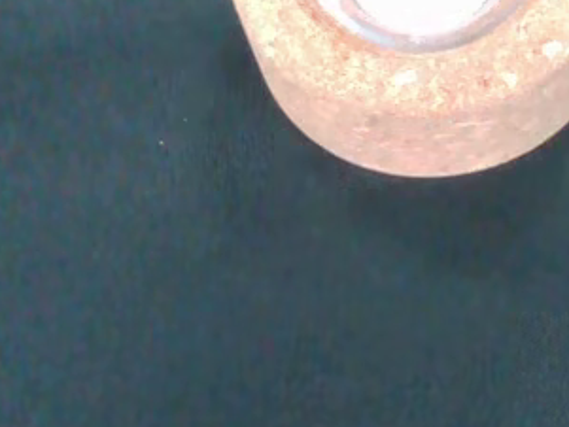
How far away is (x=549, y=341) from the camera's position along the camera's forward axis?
0.22 metres

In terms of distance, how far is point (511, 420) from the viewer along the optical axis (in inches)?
8.46

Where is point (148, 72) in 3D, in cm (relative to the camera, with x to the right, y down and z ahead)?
(-2.9, -3.1, 26.1)

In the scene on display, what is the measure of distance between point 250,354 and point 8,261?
5.6cm

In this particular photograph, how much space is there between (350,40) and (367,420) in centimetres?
7.3

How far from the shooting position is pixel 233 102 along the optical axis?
254 millimetres

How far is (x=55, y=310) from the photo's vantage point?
9.51 inches

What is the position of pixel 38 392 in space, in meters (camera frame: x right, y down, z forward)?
(-0.049, 0.036, 0.235)

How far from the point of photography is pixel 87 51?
265 mm

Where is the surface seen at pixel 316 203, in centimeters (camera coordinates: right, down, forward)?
(0.7, -0.2, 24.1)

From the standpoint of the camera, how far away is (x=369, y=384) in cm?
22.3

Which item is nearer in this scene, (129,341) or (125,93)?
(129,341)

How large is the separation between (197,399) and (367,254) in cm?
4.5

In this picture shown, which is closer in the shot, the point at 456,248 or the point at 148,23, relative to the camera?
the point at 456,248

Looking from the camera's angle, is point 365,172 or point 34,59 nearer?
point 365,172

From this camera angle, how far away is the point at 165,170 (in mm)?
250

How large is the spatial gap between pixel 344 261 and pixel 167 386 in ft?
0.14

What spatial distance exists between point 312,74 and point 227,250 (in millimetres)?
43

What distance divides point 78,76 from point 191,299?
6.0 cm

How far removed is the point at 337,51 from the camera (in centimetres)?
22.0

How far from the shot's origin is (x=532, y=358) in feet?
0.72
